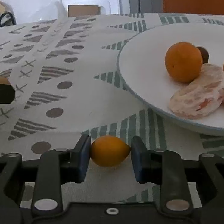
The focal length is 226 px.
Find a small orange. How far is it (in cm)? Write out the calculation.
Position in the image: (111, 151)
Endpoints: (110, 135), (110, 167)
Apparent size = 167 - 135 = 32 px
Actual size ≈ 2.0 cm
Distance = focal length · actual size / apparent size = 226 · 2.0 / 32 = 14.1 cm
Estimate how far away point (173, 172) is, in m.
0.076
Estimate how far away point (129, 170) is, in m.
0.164
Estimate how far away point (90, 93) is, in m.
0.247
